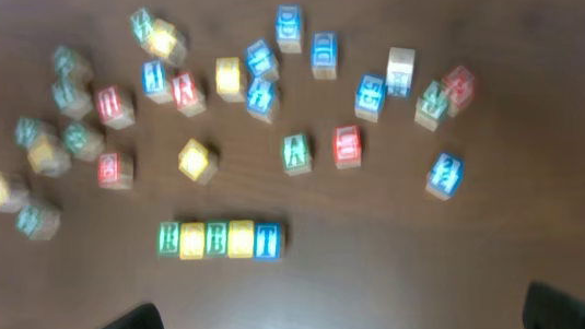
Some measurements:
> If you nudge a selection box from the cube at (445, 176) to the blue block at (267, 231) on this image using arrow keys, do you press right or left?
left
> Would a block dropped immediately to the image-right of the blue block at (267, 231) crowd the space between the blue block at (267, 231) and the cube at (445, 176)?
yes
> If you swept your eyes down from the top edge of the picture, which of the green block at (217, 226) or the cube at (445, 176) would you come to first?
the cube
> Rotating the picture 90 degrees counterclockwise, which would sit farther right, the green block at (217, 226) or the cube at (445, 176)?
the green block
